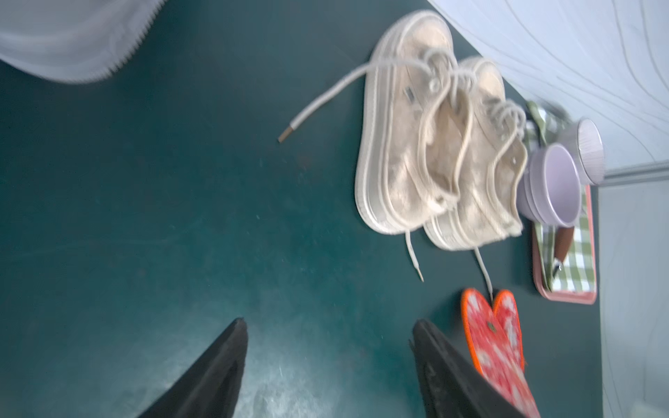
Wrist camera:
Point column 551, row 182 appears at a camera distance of 0.37 m.
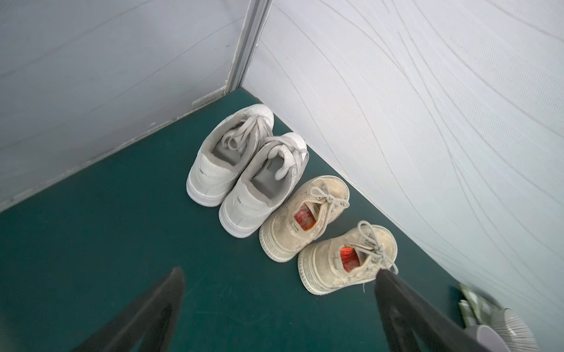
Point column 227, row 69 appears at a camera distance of 0.51 m.
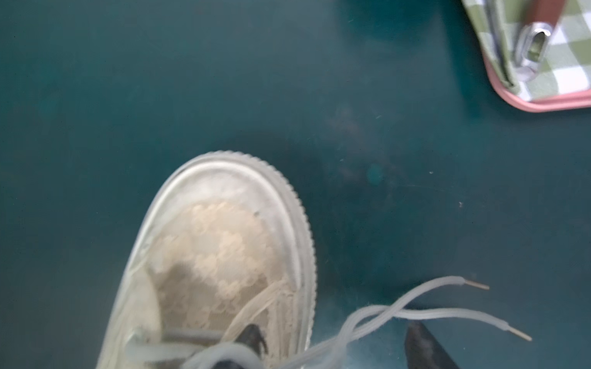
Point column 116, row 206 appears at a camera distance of 0.20 m.
